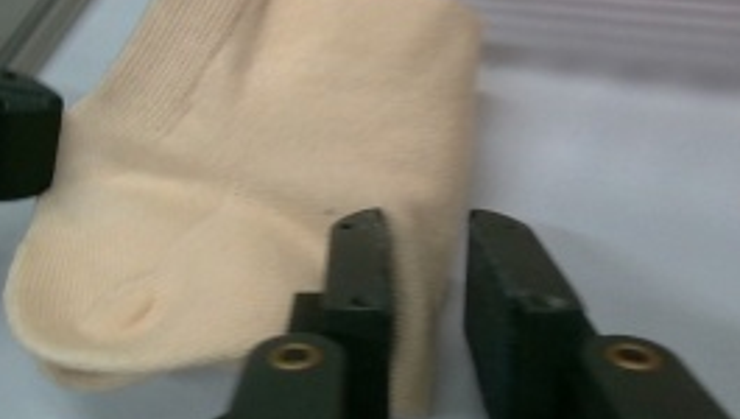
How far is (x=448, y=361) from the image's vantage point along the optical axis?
99 millimetres

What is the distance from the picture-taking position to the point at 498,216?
9.5 cm

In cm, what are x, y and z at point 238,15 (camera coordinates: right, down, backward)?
(-2.4, -3.6, -11.4)

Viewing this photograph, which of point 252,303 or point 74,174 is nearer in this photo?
point 252,303

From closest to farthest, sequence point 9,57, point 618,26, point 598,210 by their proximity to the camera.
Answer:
1. point 598,210
2. point 618,26
3. point 9,57

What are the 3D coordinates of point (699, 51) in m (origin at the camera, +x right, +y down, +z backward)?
(0.072, -0.035, -0.133)

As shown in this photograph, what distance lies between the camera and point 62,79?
7.32 inches

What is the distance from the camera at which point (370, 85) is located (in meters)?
0.105

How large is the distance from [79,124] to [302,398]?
0.283ft

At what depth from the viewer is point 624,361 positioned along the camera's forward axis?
0.068 meters

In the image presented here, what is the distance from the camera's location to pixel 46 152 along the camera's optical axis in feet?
0.385

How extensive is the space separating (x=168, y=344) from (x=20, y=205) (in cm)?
9.2

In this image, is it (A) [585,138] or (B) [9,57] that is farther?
(B) [9,57]

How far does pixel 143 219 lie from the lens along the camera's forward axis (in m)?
0.113

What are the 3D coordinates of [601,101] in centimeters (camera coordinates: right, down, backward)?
(5.1, -2.3, -13.2)

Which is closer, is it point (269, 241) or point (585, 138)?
point (269, 241)

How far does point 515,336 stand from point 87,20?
7.23 inches

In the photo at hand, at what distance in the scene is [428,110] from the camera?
10.2 cm

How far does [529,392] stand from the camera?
0.239 ft

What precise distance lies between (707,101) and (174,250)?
0.111 meters

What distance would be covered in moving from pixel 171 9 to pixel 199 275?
0.051 metres

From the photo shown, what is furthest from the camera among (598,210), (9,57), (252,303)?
(9,57)

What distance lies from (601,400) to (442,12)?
0.229 feet
